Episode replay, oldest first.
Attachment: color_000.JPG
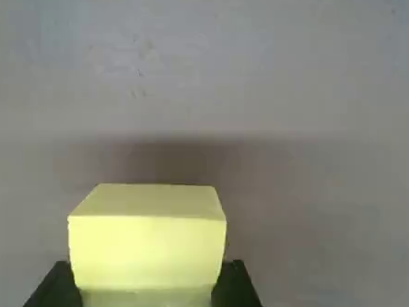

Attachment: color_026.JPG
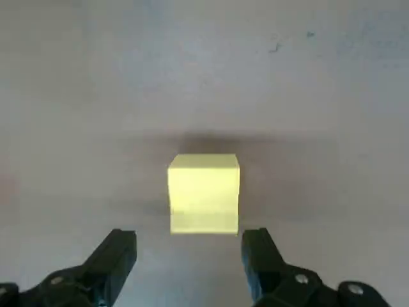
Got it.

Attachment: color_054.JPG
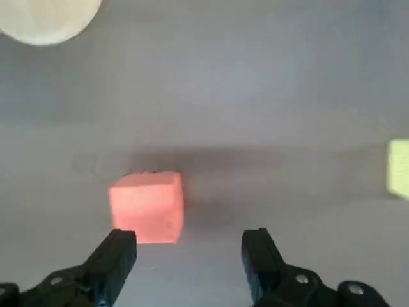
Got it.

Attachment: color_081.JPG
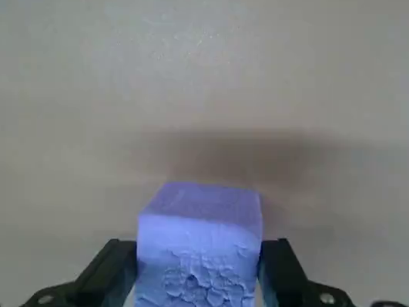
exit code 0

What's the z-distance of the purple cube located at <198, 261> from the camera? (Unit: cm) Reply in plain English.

Around 12.8 centimeters.

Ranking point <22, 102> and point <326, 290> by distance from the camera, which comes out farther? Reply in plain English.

Point <22, 102> is deeper.

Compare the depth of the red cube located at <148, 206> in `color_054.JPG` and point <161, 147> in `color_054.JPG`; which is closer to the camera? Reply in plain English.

The red cube located at <148, 206> in `color_054.JPG` is nearer the lens.

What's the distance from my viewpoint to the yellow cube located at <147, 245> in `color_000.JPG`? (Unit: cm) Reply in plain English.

Around 12.3 centimeters.

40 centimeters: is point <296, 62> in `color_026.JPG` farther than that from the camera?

No

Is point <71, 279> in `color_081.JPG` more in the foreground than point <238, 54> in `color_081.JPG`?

No

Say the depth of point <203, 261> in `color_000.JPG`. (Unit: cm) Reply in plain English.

It's about 12.5 centimeters away.

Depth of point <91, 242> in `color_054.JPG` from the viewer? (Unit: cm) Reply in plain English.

Depth: 31.2 centimeters.

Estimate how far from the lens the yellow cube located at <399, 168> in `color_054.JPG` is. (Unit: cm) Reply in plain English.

The depth is 27.5 centimeters.

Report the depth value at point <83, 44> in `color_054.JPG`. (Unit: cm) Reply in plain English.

It's roughly 27.6 centimeters from the lens.

